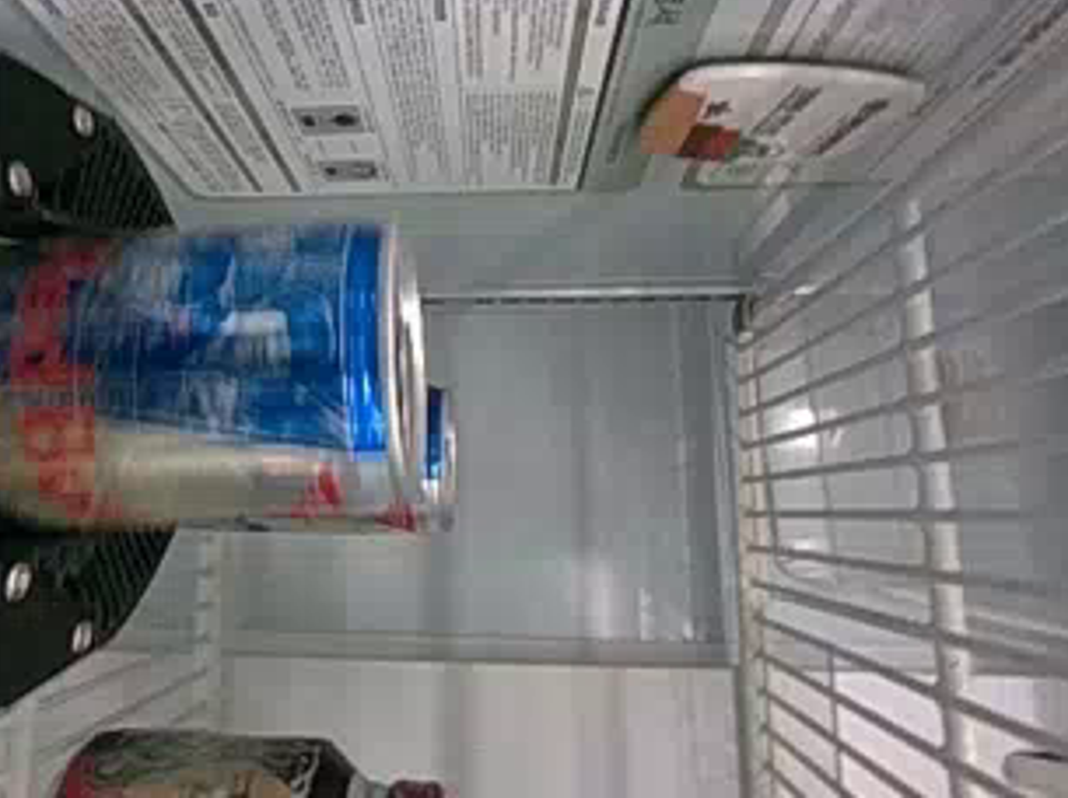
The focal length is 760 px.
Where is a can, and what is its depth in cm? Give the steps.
Location: (152, 379)
Edges: (99, 242), (114, 522)
Size in pixels = √((114 - 99)² + (522 - 242)²) = 280 px
True size ≈ 5.1 cm
Depth = focal length · true size / size in pixels = 760 · 5.1 / 280 = 13.8 cm
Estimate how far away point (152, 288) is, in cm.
13.2
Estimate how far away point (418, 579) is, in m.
0.42
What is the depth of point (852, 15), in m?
0.18
